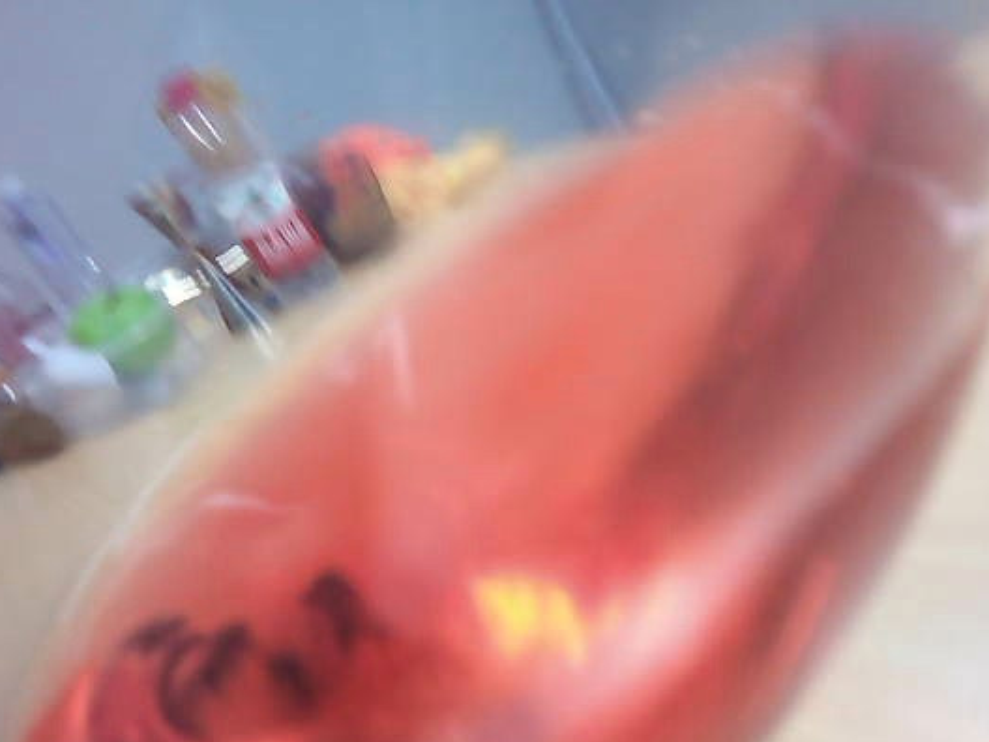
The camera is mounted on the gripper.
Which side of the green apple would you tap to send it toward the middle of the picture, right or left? Left
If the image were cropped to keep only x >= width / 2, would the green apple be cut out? Yes
